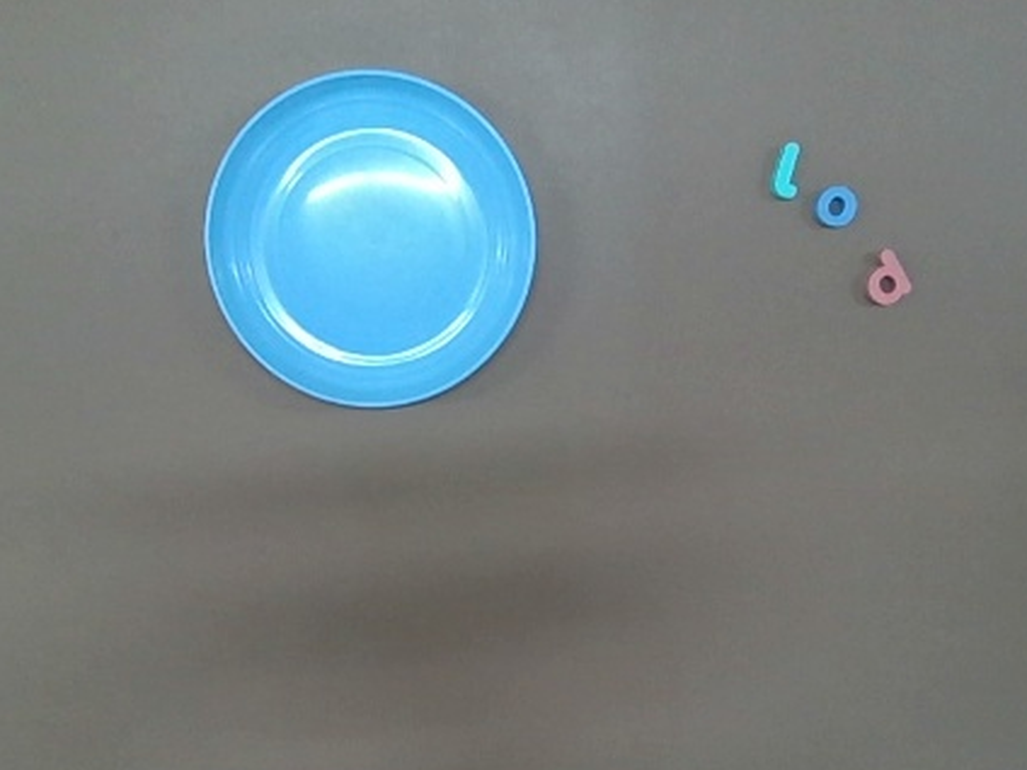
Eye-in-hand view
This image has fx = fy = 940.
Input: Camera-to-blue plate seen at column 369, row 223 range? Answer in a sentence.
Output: The distance from the camera to the blue plate seen at column 369, row 223 is 57.8 centimetres.
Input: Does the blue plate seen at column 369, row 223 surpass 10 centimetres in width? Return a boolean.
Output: True
